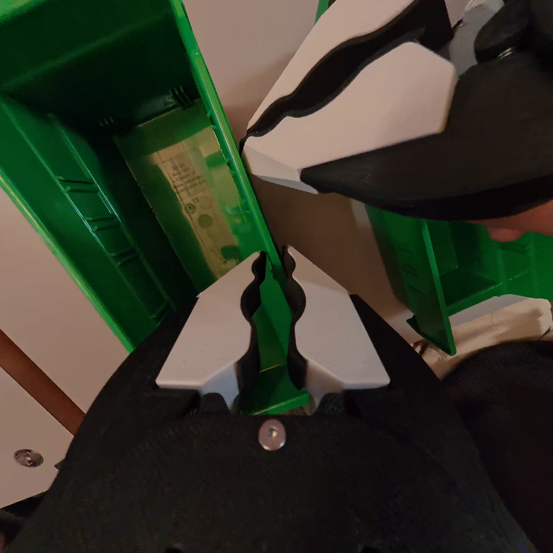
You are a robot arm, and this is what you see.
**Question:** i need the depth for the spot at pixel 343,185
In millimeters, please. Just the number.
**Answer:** 64

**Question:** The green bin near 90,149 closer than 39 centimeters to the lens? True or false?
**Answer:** True

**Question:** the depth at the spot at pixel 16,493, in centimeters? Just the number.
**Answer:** 33.1

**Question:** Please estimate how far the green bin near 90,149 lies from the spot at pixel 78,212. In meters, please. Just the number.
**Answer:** 0.059

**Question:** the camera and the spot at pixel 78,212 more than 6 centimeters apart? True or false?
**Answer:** True

